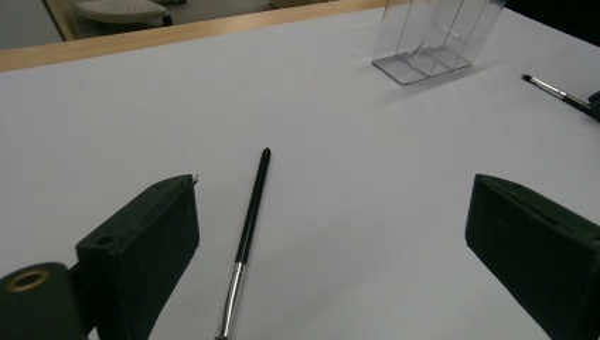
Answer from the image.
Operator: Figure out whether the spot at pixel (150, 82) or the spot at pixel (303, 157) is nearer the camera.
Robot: That's the spot at pixel (303, 157).
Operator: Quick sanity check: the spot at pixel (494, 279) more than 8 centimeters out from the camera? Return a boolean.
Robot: true
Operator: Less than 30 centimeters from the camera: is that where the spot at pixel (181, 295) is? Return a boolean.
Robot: true
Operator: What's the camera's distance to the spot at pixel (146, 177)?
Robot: Its depth is about 22.5 centimeters.
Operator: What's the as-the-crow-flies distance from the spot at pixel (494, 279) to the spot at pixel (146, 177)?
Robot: It's about 24.6 centimeters.
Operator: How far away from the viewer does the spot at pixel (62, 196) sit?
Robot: It's roughly 20.7 centimeters from the lens.
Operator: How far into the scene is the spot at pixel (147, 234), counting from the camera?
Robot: Roughly 6.8 centimeters.
